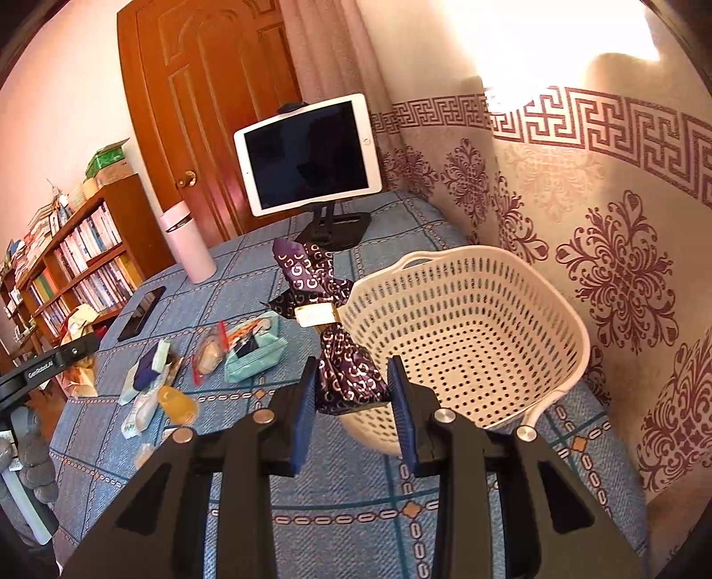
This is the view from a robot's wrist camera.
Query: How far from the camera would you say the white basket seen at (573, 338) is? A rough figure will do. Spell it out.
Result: Thirteen centimetres
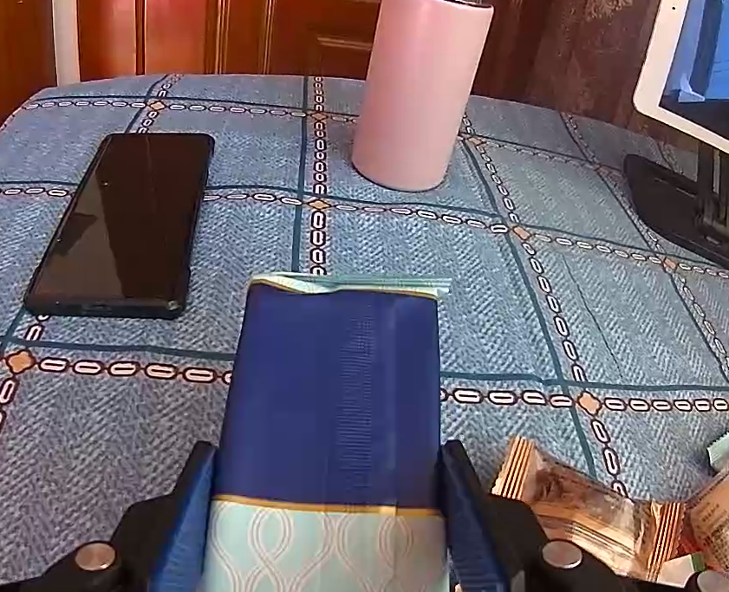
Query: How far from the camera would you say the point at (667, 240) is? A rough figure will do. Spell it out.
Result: Thirty-seven centimetres
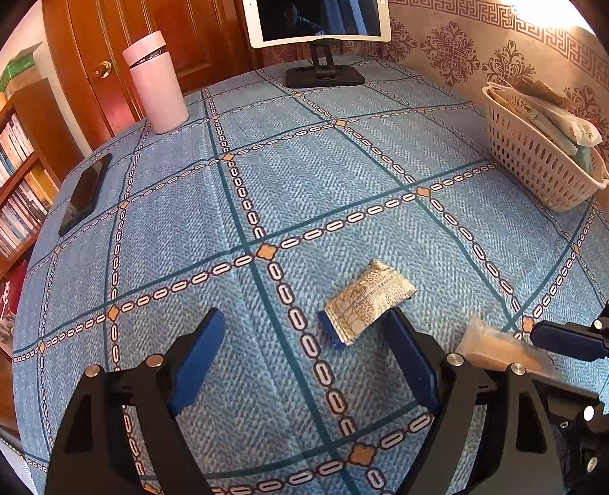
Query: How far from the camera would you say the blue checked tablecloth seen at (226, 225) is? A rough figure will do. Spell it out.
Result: Seventeen centimetres
